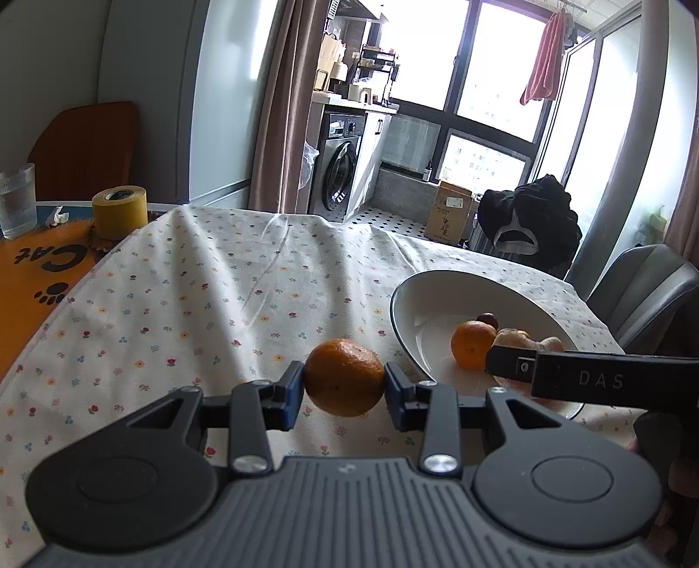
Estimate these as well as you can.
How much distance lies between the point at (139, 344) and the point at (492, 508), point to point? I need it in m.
It's about 0.26 m.
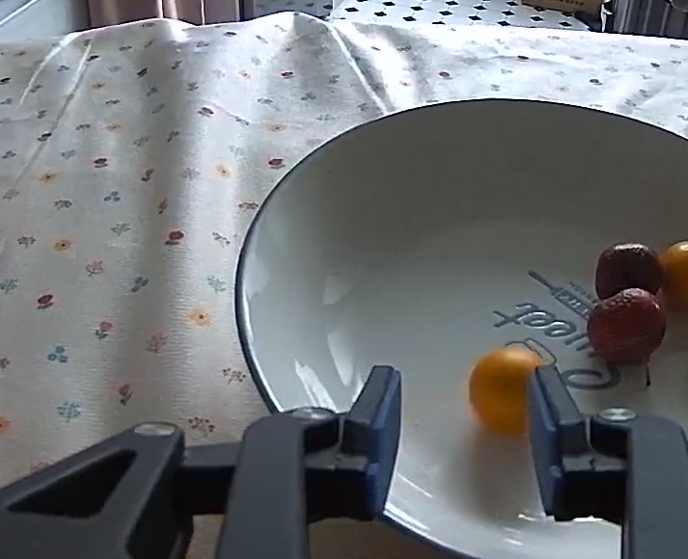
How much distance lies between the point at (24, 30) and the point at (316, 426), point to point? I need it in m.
It's about 1.02 m.
